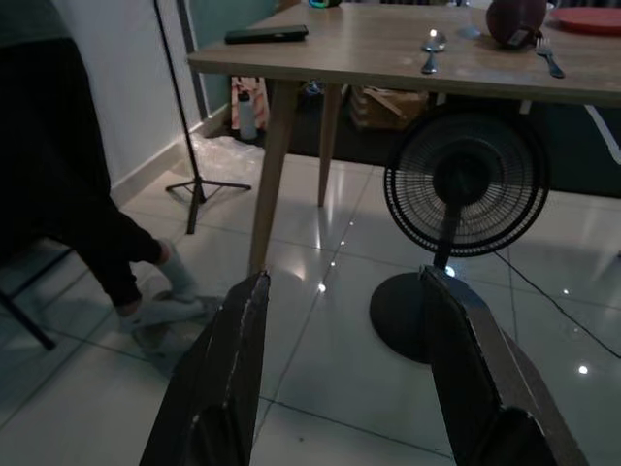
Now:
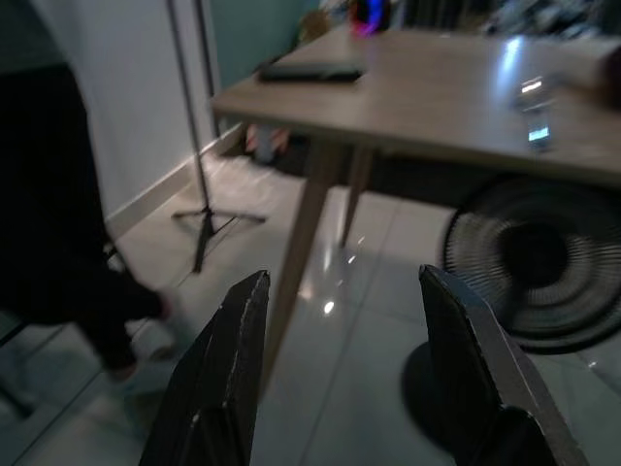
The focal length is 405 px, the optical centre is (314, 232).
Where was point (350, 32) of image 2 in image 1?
[308, 7]
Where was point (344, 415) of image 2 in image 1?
[321, 335]
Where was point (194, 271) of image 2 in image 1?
[188, 232]
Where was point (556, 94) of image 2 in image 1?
[463, 40]
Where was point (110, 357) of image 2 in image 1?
[118, 294]
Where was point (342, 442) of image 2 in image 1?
[319, 355]
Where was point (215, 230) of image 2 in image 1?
[205, 197]
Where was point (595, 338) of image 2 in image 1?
[509, 238]
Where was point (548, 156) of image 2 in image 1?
[438, 77]
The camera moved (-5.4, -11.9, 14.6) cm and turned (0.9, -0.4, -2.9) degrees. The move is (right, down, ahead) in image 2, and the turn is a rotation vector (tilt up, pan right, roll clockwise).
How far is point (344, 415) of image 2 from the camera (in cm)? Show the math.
Match in image 1: (321, 335)
Lens distortion: small
Corrected for the turn = (321, 335) rotated by (-0.9, 0.4, 2.9) degrees = (318, 342)
Shift in y = 342 - 415 = -73 px
Pixels from centre = 342 - 232 = 110 px
Depth = (focal length * move down - pixels from centre * move ahead) / shift = (405 * (-11.9) - 110 * 14.6) / (-73) = (-4819.5 - 1606) / (-73) = -6425.5 / (-73) = 88.0 cm
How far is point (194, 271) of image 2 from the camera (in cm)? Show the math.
Match in image 1: (188, 232)
Lens distortion: small
Corrected for the turn = (188, 232) rotated by (-0.9, 0.4, 2.9) degrees = (191, 232)
Shift in y = 232 - 271 = -39 px
Pixels from centre = 232 - 232 = 0 px
Depth = (focal length * move down - pixels from centre * move ahead) / shift = (405 * (-11.9) - 0 * 14.6) / (-39) = (-4819.5 - 0) / (-39) = -4819.5 / (-39) = 123.6 cm
